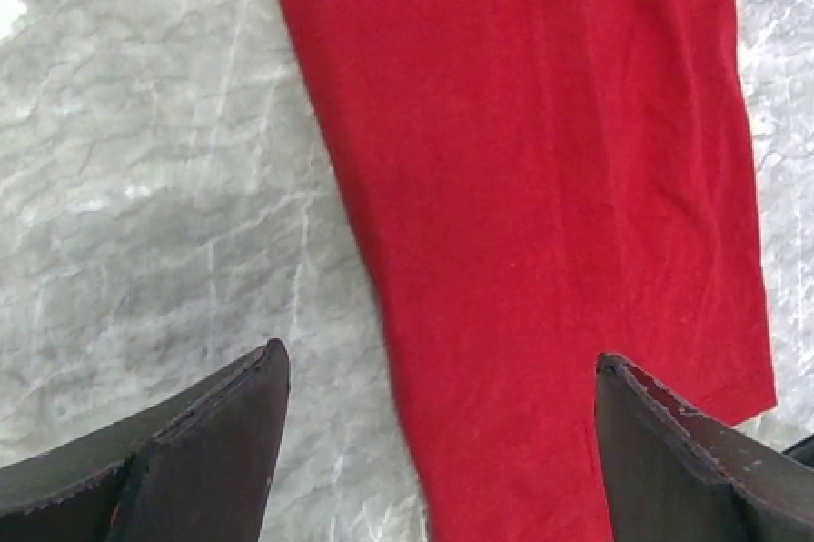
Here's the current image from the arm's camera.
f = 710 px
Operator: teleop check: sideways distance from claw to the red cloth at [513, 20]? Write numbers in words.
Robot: two centimetres right
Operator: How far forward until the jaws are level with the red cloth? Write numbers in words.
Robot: seventeen centimetres
